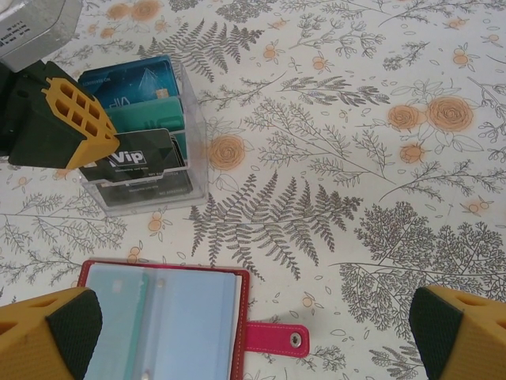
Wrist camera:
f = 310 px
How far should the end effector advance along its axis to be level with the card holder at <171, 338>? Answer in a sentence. Measured along the approach axis, the fingertips are short of the card holder at <171, 338> by 0.104 m.
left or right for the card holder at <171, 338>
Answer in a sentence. From the hand's current position, the card holder at <171, 338> is to the left.
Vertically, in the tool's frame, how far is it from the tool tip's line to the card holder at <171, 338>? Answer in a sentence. Looking through the wrist camera, the vertical separation between the gripper's forward line and the card holder at <171, 338> is 0.149 m down.
